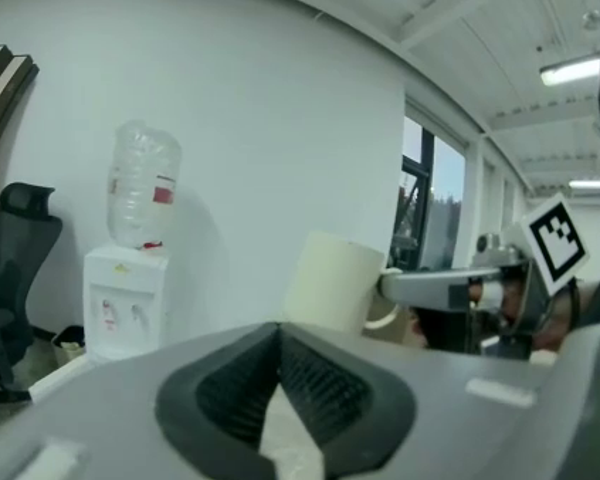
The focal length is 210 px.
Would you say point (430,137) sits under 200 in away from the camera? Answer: Yes.
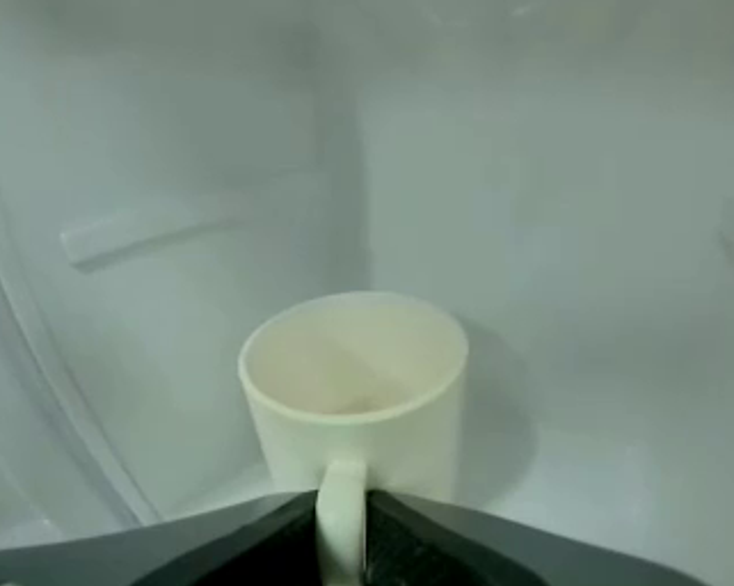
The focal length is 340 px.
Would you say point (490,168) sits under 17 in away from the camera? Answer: Yes.
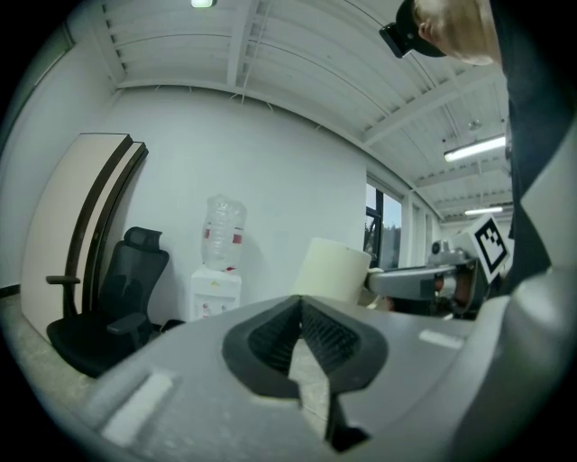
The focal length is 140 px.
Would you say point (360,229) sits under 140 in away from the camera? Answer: Yes.
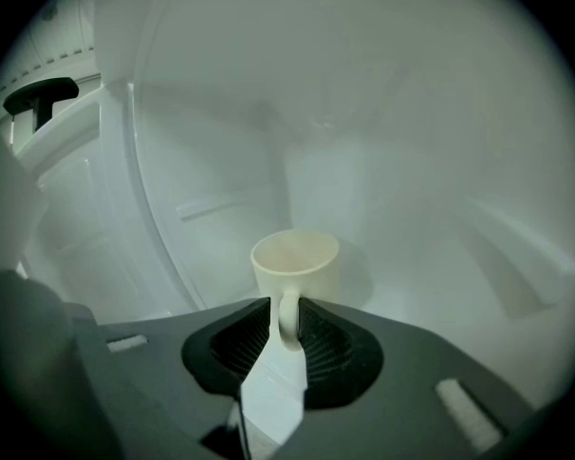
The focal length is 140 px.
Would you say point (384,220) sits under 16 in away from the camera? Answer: Yes.
